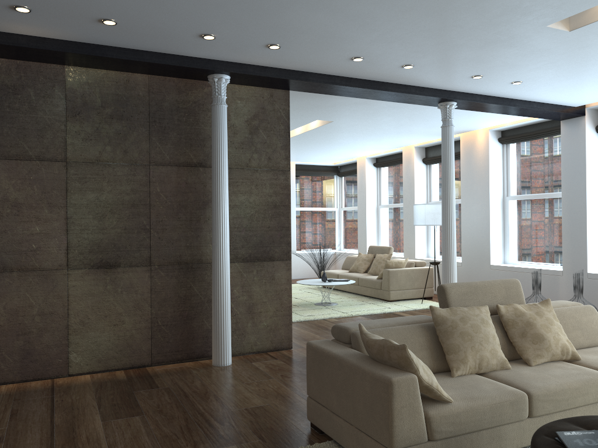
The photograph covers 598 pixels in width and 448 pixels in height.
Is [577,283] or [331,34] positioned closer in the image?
[331,34]

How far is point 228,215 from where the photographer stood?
5.20 meters

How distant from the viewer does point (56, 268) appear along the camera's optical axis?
4.78 metres

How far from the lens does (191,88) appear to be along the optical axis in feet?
17.5

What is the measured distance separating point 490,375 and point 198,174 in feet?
11.1

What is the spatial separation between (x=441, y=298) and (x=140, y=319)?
2939mm

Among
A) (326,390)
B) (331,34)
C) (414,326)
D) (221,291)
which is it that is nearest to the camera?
(326,390)

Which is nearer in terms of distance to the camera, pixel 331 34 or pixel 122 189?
pixel 331 34

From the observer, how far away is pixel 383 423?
273cm

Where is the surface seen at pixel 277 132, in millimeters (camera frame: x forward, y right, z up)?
(5734, -242, 1012)

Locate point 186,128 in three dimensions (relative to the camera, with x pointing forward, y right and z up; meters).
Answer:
(5.31, -1.15, 0.98)

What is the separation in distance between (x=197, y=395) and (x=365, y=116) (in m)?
4.92

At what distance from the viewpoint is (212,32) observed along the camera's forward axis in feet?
14.1

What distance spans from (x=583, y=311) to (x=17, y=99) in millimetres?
5215

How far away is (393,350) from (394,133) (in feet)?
22.4

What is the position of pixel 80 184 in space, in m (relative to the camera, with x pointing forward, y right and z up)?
(4.87, -2.05, 0.38)

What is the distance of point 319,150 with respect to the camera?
11185mm

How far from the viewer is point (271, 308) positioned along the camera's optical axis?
5.69 meters

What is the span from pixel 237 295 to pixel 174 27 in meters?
2.74

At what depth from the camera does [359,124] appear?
8.30 meters

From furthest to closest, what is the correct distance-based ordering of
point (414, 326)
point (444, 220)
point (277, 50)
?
point (444, 220)
point (277, 50)
point (414, 326)

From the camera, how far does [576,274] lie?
744 cm

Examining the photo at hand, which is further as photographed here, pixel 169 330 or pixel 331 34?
pixel 169 330
